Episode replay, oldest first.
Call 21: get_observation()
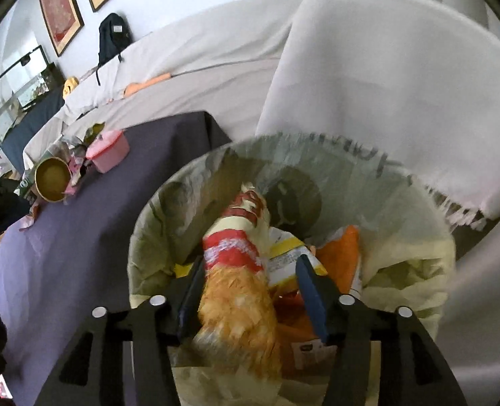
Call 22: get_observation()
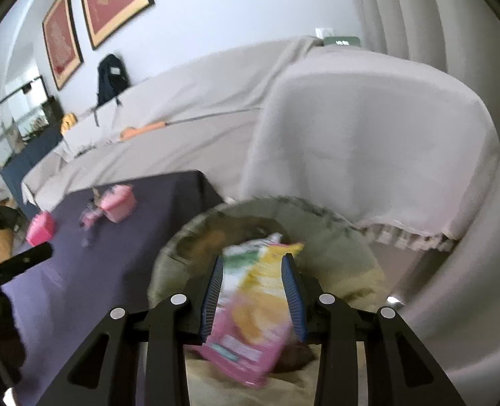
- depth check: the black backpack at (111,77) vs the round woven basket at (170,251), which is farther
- Of the black backpack at (111,77) and the round woven basket at (170,251), the one farther from the camera is the black backpack.
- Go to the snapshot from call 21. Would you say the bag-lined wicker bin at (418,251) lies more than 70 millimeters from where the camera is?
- yes
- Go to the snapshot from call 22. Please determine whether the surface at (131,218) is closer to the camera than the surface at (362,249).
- no
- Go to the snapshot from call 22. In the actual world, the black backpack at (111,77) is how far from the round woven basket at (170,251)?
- Between the black backpack at (111,77) and the round woven basket at (170,251), the distance is 1435 millimeters.
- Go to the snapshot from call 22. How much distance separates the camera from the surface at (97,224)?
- Relative to the camera, the surface at (97,224) sits at a depth of 307 millimeters.
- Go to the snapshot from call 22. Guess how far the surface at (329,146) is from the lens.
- The surface at (329,146) lies at roughly 209 millimeters from the camera.
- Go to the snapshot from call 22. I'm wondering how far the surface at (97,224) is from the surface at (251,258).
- Between the surface at (251,258) and the surface at (97,224), the distance is 298 millimeters.
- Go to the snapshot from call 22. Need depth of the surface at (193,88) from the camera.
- The surface at (193,88) sits 812 millimeters from the camera.
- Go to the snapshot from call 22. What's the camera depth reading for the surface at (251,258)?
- The distance between the lens and the surface at (251,258) is 215 millimeters.
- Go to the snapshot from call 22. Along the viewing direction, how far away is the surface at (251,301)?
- Seen from the camera, the surface at (251,301) lies at a depth of 161 millimeters.
